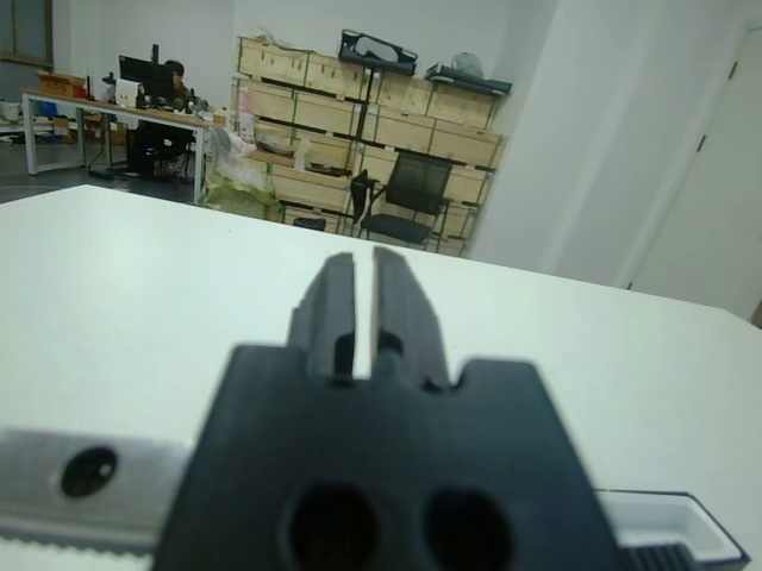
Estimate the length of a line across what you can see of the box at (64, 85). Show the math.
Actual size ≈ 35.0 cm
Edges: (41, 82), (84, 89)
Size in the image = √((84 − 41)² + (89 − 82)²) = 44 px
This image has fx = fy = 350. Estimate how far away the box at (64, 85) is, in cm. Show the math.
Depth = focal length × actual size / size in the image = 350 × 35.0 / 44 = 278.4 cm
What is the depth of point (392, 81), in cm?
282.1
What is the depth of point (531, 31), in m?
2.37
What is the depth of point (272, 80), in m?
2.91
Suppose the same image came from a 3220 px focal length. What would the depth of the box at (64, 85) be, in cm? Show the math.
Depth = focal length × actual size / size in the image = 3220 × 35.0 / 44 = 2561.4 cm
